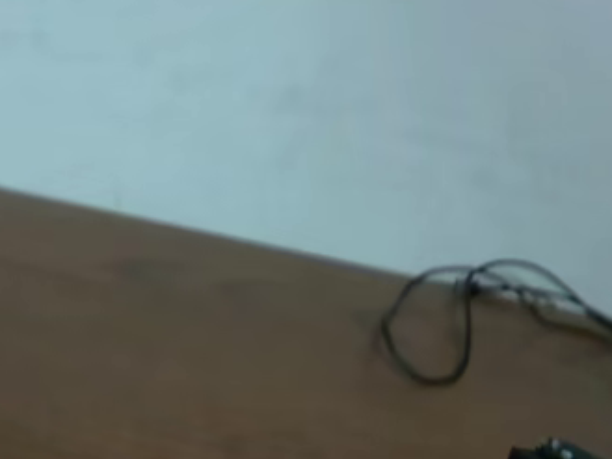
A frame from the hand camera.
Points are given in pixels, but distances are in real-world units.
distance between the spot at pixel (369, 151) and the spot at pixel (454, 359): 20.3 cm
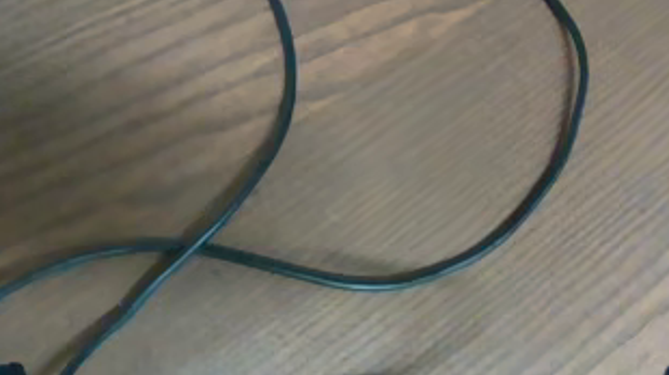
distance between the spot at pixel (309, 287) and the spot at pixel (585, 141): 15.8 cm
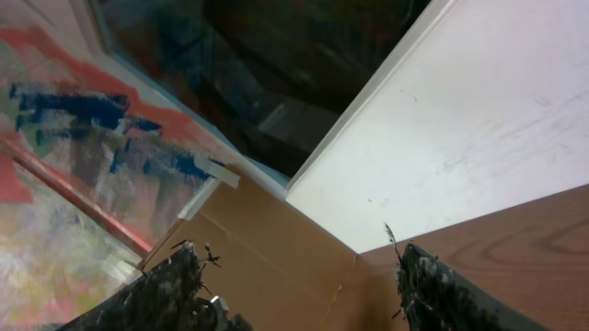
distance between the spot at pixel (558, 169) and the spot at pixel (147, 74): 133.0 cm
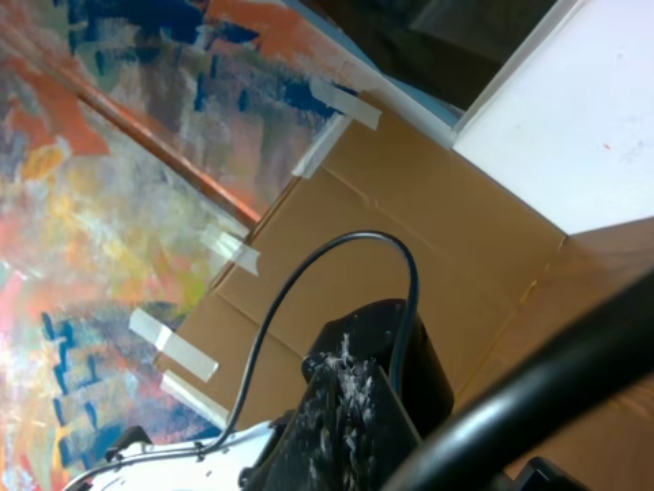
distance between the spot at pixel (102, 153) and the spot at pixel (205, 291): 41.1 cm
